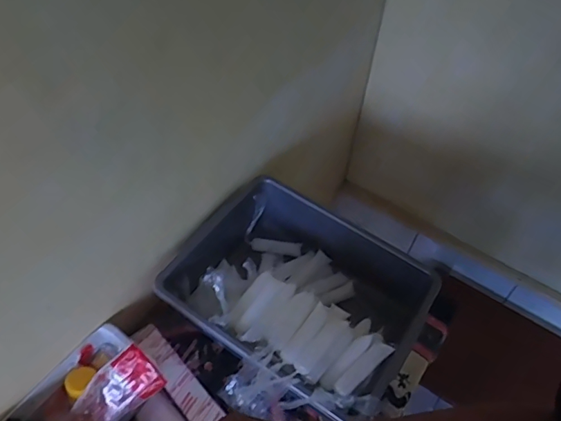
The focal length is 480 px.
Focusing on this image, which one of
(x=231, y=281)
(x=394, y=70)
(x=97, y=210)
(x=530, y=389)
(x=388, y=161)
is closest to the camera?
(x=97, y=210)

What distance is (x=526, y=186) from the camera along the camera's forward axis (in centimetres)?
110.3

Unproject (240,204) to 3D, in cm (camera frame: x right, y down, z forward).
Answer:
(-7.5, -1.0, 90.6)

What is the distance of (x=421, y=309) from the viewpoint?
83.1cm

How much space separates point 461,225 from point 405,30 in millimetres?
555

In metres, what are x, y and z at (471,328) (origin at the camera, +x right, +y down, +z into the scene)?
(0.445, 0.274, 1.100)

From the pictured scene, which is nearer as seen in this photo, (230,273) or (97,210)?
(97,210)

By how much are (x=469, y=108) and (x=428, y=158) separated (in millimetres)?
208

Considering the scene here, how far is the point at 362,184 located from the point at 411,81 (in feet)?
1.162

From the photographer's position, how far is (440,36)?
3.329 feet

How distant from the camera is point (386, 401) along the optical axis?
2.535 feet

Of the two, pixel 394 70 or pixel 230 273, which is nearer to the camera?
pixel 230 273

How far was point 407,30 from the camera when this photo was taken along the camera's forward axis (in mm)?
1089

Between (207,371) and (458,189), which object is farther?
(458,189)

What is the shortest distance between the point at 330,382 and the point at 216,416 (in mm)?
188

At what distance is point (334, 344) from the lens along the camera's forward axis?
27.80 inches

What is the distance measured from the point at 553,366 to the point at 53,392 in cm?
103.7

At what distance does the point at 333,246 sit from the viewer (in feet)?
2.904

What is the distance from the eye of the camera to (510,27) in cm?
77.4

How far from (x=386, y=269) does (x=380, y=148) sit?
0.597 meters

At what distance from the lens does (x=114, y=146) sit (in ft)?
1.928

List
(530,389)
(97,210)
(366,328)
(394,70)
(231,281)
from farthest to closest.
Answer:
(394,70) > (530,389) > (231,281) > (366,328) > (97,210)

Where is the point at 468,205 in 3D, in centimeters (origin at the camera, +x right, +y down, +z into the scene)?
(50.7, -1.3, 127.6)
